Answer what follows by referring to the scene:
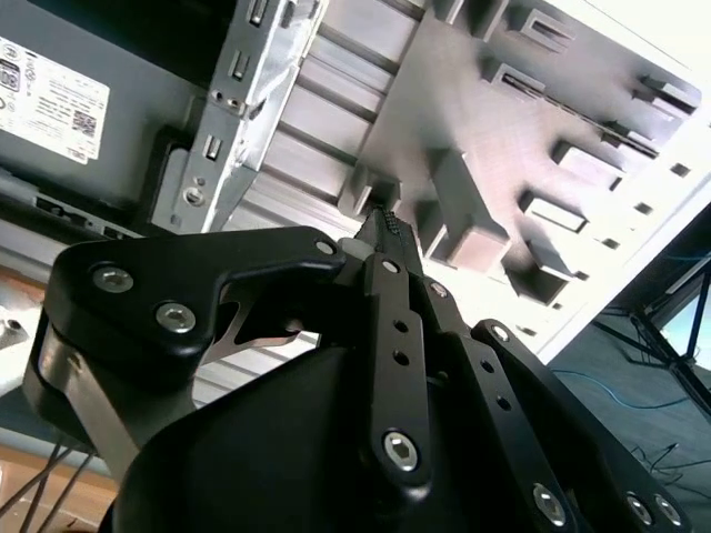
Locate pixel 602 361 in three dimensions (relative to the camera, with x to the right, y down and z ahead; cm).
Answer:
(89.4, 35.4, 157.1)

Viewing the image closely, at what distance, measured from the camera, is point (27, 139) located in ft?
0.685

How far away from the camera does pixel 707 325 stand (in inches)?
51.01

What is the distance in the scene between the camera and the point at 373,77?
0.335 m

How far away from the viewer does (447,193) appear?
317 mm

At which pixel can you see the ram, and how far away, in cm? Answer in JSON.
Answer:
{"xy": [588, 111], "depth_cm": 33.4}

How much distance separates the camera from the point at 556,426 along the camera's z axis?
0.320 feet

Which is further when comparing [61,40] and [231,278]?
[61,40]

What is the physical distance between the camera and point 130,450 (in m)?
0.066

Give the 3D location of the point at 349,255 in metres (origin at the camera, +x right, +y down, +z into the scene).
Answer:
(-0.001, -0.002, 0.131)

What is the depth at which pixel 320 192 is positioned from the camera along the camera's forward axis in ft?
1.265

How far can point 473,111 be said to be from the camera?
338 millimetres

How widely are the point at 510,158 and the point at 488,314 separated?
0.166 m

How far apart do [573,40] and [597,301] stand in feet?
0.814

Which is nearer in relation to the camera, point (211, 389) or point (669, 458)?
point (211, 389)

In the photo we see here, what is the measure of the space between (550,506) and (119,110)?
0.720 feet

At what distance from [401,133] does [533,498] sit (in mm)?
316

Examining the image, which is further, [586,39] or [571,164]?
[571,164]
